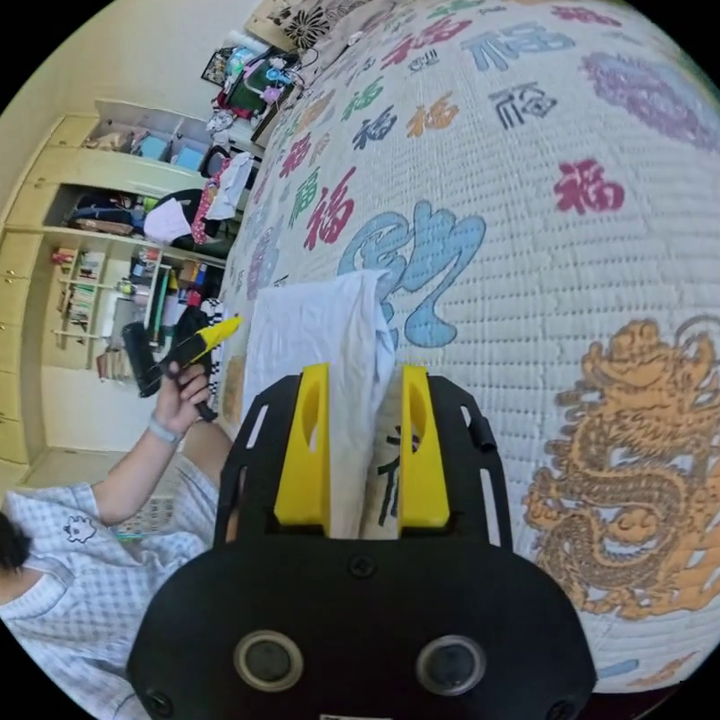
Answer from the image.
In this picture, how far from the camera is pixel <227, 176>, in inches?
Its depth is about 42.7in.
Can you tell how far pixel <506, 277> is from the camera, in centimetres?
Somewhere near 12.9cm.
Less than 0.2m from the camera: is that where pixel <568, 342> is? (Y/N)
Y.
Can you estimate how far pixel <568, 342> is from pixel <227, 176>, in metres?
I get 1.662m.
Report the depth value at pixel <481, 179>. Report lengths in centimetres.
Approximately 14.3cm.
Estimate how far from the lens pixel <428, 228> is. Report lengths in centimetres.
Roughly 17.5cm.
